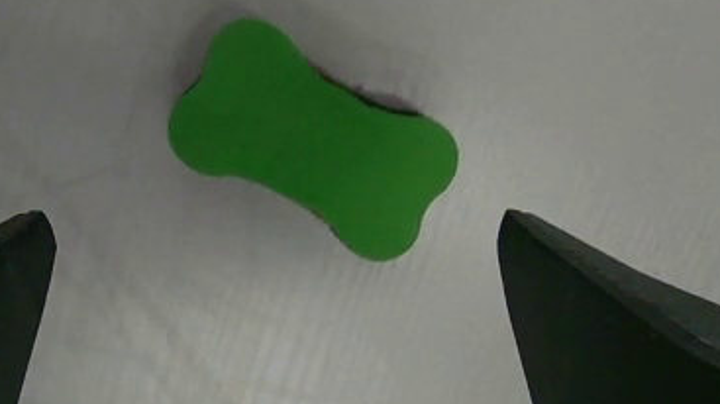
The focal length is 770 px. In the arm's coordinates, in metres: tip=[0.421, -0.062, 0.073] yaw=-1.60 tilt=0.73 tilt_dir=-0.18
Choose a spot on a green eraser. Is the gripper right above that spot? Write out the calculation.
Green eraser: at (261, 118)
Where the gripper would land: (251, 182)
Error right in the image ≈ 0.003 m
Error up in the image ≈ 0.016 m
Image right, in the arm's axes = (cos(yaw), sin(yaw)) = (cos(-1.60), sin(-1.60)) = (-0.029, -1.000)
Image up, in the arm's axes = (-sin(yaw), cos(yaw)) = (1.000, -0.029)
Move = error right × image right + error up × image up = 0.003 × (-0.029, -1.000) + 0.016 × (1.000, -0.029) = (0.016, -0.003) m
Goal = tip + move = (0.421, -0.062) + (0.016, -0.003) = (0.437, -0.065) m
Length of the move = √(0.016² + (-0.003)²) = 0.016 m
Lined up (within 0.02 m)? 0.016 < 0.02, so yes
